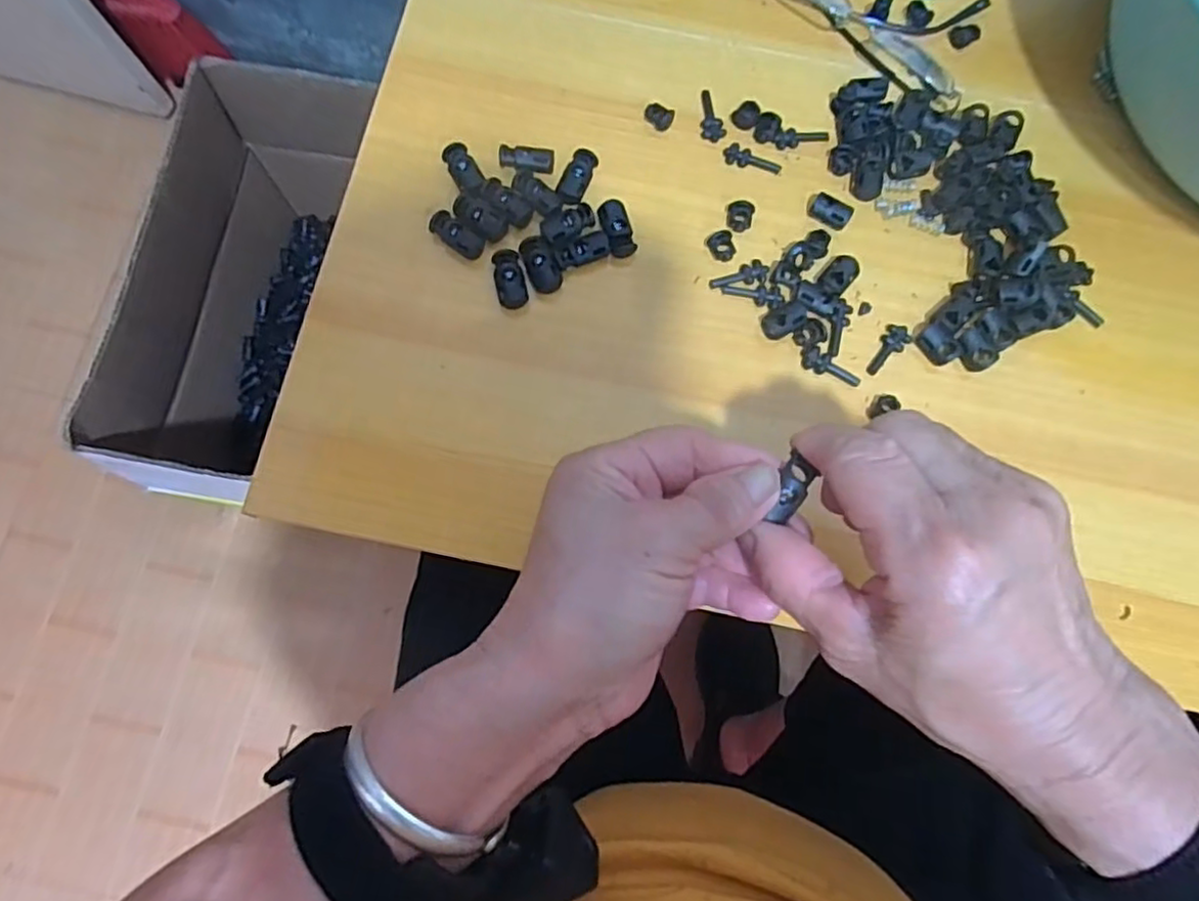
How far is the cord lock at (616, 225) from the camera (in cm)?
33.5
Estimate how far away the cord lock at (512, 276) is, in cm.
32.9
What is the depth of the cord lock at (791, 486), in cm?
23.9
